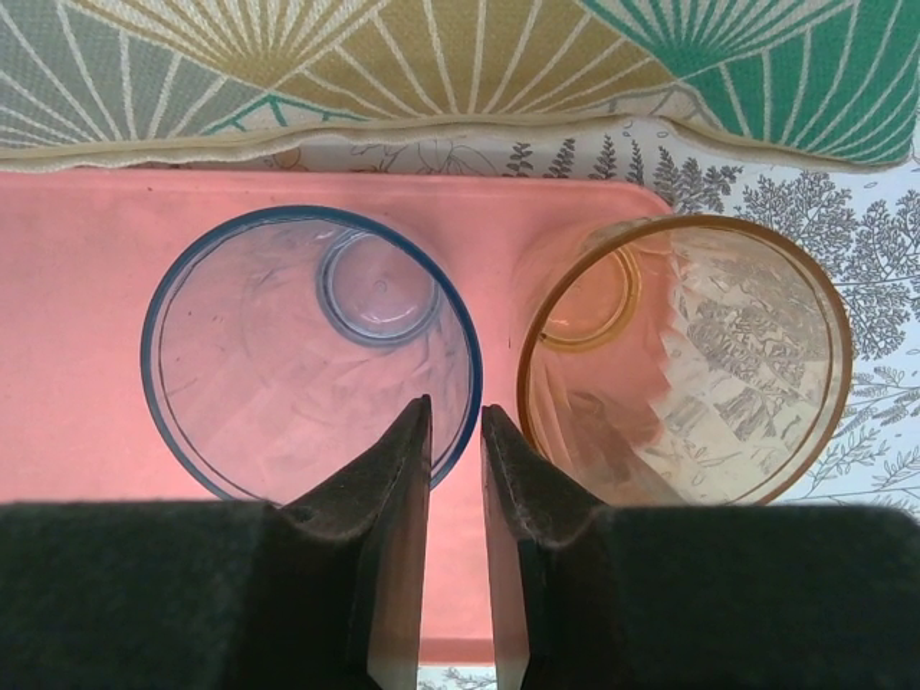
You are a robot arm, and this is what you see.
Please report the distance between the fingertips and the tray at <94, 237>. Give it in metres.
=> 0.218 m
